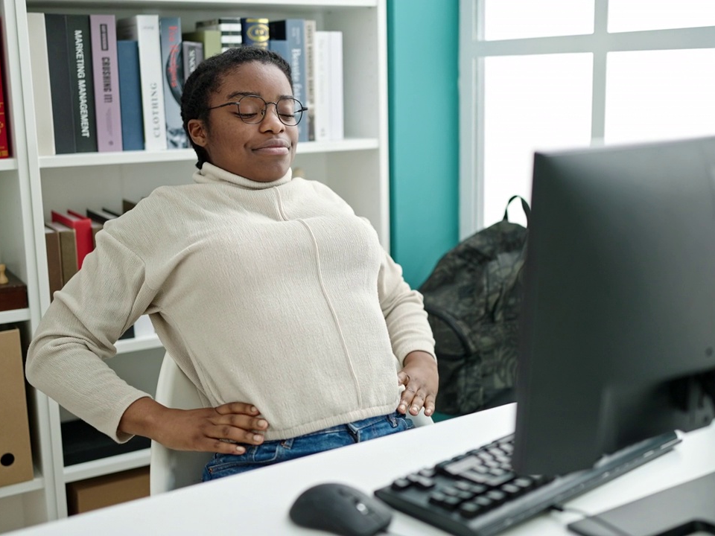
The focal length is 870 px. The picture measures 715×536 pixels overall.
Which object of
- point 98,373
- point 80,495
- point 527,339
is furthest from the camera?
point 80,495

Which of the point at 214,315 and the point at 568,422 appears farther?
the point at 214,315

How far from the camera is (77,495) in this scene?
2.27 metres

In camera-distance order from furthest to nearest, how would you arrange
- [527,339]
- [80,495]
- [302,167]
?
[302,167]
[80,495]
[527,339]

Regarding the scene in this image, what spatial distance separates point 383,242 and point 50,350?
1.34 meters

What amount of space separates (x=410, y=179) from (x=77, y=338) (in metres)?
1.41

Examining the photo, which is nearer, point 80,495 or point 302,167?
point 80,495

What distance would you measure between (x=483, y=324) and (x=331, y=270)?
843 mm

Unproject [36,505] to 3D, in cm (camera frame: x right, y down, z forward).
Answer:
(-84, 62, 229)

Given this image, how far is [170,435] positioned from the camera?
1347 millimetres

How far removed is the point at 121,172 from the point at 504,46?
1152 mm

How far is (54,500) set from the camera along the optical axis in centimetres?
221

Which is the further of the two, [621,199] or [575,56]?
[575,56]

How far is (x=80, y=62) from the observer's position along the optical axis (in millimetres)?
2109

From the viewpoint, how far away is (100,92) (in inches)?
84.4

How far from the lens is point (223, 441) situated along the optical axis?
4.41ft

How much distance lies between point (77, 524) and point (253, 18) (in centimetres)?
176

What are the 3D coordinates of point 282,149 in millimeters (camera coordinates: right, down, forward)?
(-135, -215, 1573)

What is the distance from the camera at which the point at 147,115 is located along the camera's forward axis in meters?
2.21

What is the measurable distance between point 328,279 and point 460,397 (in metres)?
0.84

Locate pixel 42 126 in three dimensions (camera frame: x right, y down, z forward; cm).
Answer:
(-75, -34, 209)

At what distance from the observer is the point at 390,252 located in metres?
2.65

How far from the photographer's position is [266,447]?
1.38 meters
